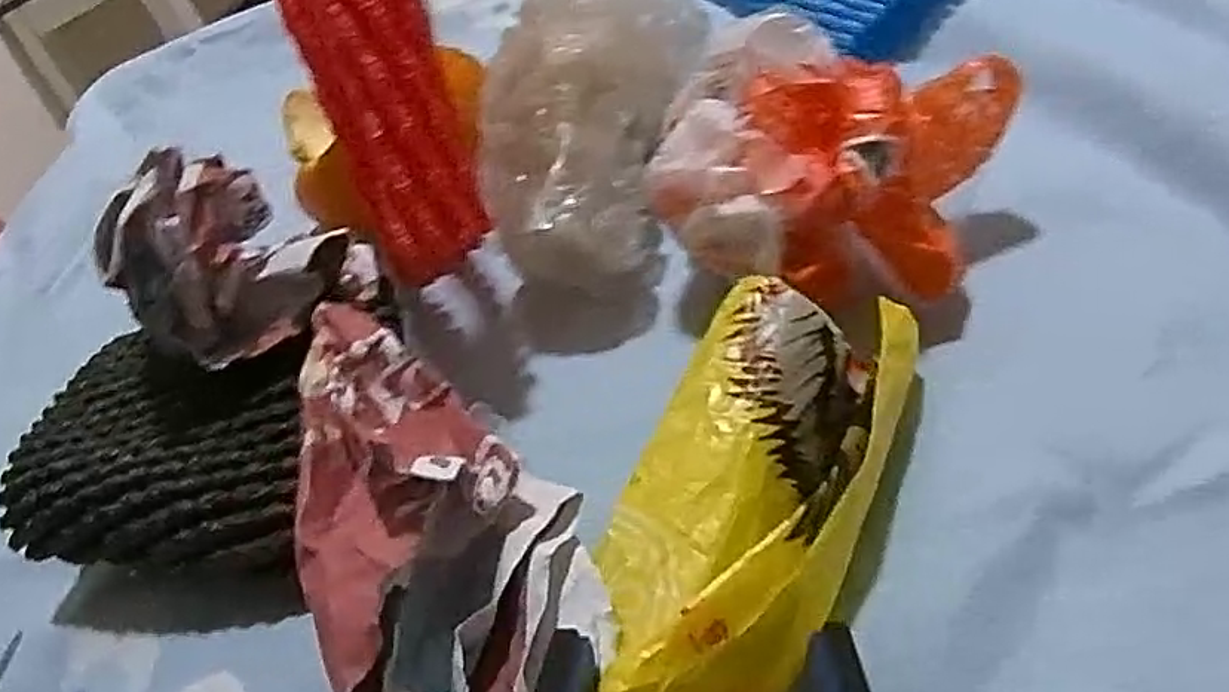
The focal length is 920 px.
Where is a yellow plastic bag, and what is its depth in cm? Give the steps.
Pixel: (739, 520)
Endpoints: (612, 515), (835, 602)
Size in the image = sqrt((835 - 612)**2 + (602 - 515)**2) = 239 px
Real size ~ 3.5 cm
Distance = focal length * real size / size in the image = 920 * 3.5 / 239 = 13.5 cm
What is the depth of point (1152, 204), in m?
0.17
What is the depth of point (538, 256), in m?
0.18
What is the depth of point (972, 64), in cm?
16.0
